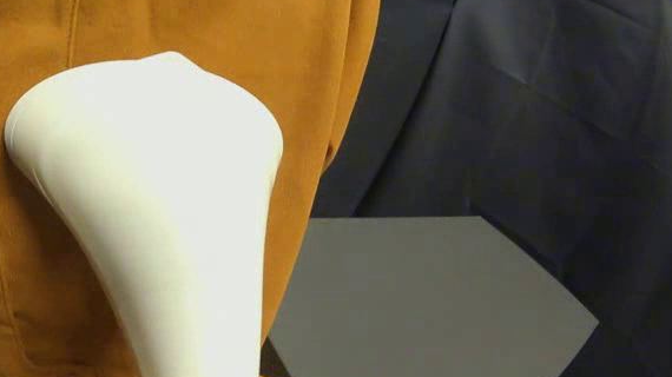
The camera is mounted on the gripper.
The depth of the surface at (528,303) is 46.3 cm.
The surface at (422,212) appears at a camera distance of 115.2 cm.
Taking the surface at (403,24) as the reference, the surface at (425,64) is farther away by 13.4 cm.
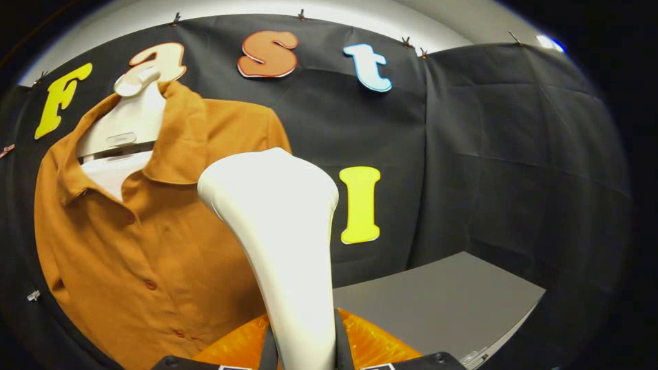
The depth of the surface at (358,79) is 81.6 cm.
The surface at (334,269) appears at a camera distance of 82.7 cm.
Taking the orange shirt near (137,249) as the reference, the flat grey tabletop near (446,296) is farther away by 18.1 cm.
